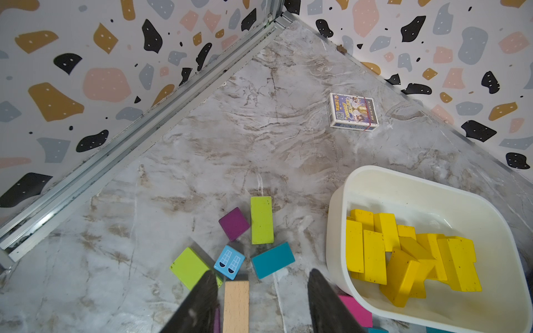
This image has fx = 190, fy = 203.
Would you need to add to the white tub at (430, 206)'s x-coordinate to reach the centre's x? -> no
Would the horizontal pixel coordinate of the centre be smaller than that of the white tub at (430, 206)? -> yes
